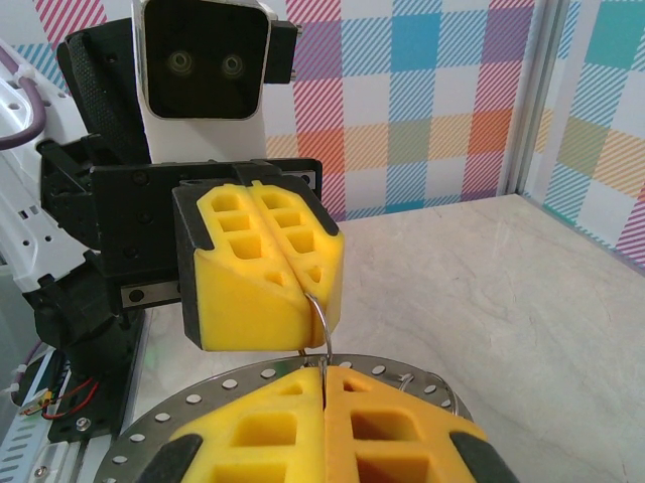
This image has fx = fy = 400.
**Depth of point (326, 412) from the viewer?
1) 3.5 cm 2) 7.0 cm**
2

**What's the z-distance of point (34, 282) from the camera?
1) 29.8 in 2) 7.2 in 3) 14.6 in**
3

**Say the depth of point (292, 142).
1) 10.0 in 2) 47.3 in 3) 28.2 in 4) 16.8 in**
3

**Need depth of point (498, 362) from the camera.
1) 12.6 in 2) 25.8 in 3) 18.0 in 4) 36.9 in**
3

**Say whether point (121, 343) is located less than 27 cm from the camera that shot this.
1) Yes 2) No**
2

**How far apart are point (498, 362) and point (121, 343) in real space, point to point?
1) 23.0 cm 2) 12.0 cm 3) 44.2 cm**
3

